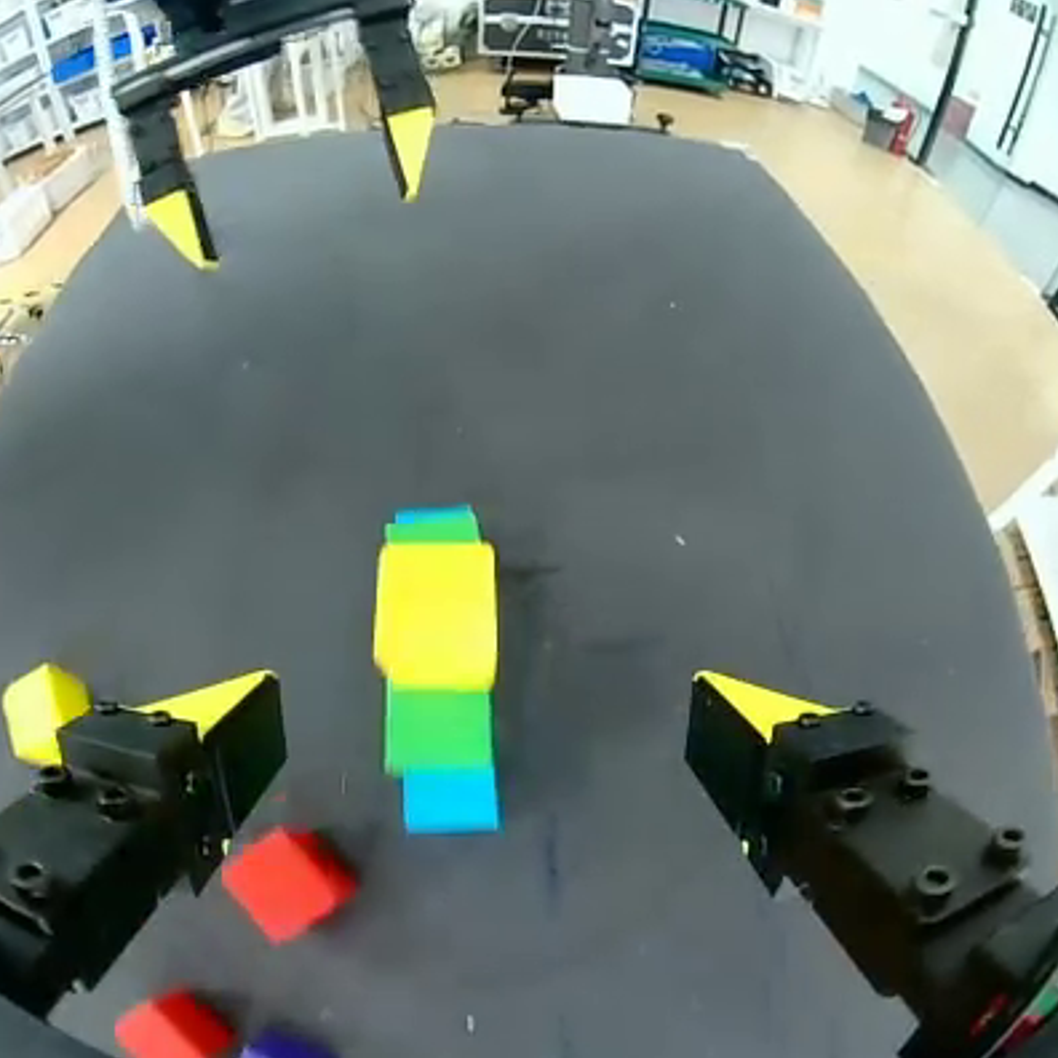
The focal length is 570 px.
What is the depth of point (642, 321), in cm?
33.3
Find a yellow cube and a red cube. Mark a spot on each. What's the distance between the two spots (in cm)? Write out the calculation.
Yellow cube: pixel (431, 583), depth ≈ 14.0 cm
Red cube: pixel (284, 877), depth ≈ 14.1 cm
Gap in the image plane ≈ 11.6 cm
Depth gap = 14.1 - 14.0 = 0.1 cm
Total distance = √(gap in the image plane² + depth gap²) = √(11.6² + 0.1²) = 11.6 cm
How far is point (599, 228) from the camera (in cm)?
39.4
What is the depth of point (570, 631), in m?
0.224
